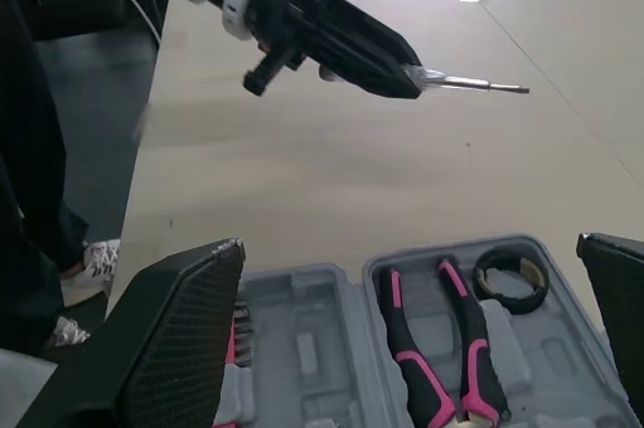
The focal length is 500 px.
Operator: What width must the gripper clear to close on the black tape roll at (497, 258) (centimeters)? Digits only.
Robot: 4.4
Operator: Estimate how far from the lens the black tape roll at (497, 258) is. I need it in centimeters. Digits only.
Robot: 31.2
